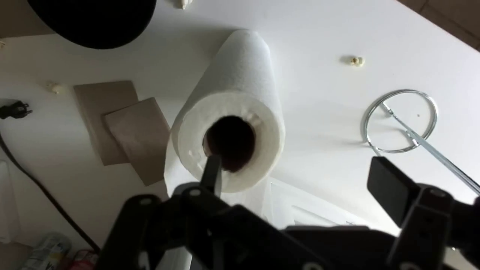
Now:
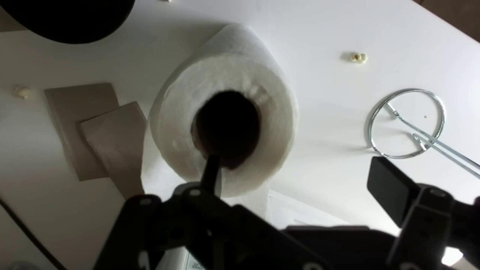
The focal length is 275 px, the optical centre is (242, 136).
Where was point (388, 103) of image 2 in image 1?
[383, 102]
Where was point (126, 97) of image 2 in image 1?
[144, 93]
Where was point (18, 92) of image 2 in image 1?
[51, 88]
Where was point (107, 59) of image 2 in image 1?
[128, 60]
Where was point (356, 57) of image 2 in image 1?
[354, 60]
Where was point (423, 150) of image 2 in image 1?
[415, 146]
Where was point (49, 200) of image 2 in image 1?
[77, 181]
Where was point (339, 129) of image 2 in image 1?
[337, 125]
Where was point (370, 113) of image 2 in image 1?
[367, 111]
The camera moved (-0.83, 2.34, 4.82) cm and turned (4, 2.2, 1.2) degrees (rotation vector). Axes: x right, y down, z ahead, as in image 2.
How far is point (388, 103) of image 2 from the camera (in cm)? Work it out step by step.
In image 1: (383, 102)
Lens distortion: small
Corrected for the turn = (383, 102) rotated by (-4, -2.2, -1.2) degrees = (369, 119)
Disparity in x = 369 - 388 = -19 px
Pixels from centre = 369 - 242 = 127 px
Depth = (focal length * move right - pixels from centre * move ahead) / disparity = (275 * (-0.83) - 127 * 4.82) / (-19) = (-228.25 - 612.14) / (-19) = -840.39 / (-19) = 44.2 cm
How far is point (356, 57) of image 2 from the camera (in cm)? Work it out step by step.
In image 1: (354, 60)
Lens distortion: small
Corrected for the turn = (354, 60) rotated by (-4, -2.2, -1.2) degrees = (339, 79)
Disparity in y = 79 - 57 = 22 px
Pixels from centre = 79 - 136 = -57 px
Depth = (focal length * move down - pixels from centre * move ahead) / disparity = (275 * 2.34 - (-57) * 4.82) / 22 = (643.5 - (-274.74)) / 22 = 918.24 / 22 = 41.7 cm
